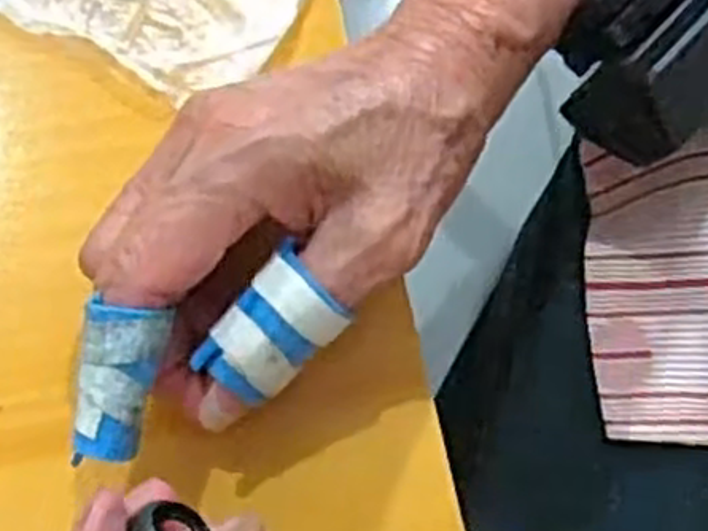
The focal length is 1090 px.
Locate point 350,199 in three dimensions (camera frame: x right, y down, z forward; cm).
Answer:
(-0.1, -1.6, 27.2)

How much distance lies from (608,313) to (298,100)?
0.417 ft

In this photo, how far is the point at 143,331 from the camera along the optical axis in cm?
25.4

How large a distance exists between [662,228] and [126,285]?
17.2 centimetres

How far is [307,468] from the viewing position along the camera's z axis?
0.31 m

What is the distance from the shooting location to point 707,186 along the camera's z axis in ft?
1.13

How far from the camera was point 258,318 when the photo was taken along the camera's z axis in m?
0.27

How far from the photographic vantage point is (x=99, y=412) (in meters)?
0.25

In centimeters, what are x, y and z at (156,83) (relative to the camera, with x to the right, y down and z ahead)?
(-6.0, -5.5, 32.7)

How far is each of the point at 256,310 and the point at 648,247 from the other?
132 mm

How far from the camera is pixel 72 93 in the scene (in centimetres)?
32.4

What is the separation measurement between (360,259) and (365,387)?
0.203 feet

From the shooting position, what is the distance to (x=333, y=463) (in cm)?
30.8

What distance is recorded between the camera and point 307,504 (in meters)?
0.30

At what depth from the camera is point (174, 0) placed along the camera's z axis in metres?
0.34

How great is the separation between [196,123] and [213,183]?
22 millimetres

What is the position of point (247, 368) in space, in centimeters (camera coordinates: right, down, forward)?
(-2.7, 2.6, 27.1)

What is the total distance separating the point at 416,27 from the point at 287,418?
115 millimetres
